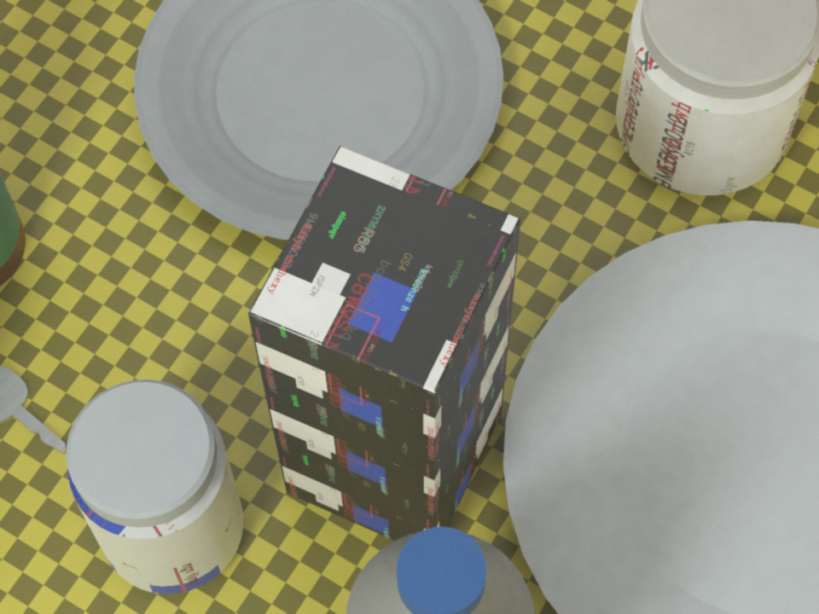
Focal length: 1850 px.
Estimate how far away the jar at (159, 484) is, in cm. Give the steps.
Actual size: about 6.3 cm
Edge pixels: (84, 515), (227, 458)
Size in the image = sqrt((227 - 84)^2 + (515 - 458)^2) = 154 px
Distance from the camera = focal length * actual size / size in the image = 1850 * 6.3 / 154 = 75.7 cm
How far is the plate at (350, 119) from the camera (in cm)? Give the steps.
Actual size: about 17.7 cm
Edge pixels: (138, 119), (496, 119)
Size in the image = 496 - 138 = 358 px
Distance from the camera = focal length * actual size / size in the image = 1850 * 17.7 / 358 = 91.5 cm
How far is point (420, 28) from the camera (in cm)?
94.7
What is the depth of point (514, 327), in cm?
88.6
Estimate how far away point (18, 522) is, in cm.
84.8
